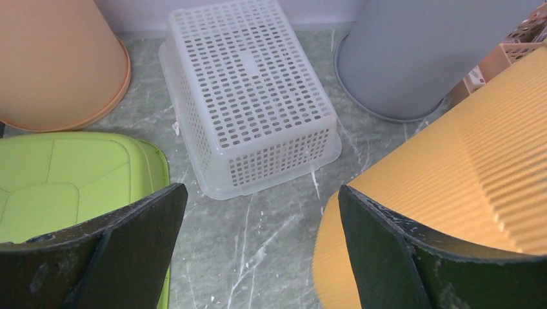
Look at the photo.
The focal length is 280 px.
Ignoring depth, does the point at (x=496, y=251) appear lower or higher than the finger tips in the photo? Lower
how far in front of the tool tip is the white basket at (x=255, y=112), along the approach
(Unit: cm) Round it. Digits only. 23
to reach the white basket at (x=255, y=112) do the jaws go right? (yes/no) No
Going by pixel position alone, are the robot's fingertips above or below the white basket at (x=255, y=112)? Below
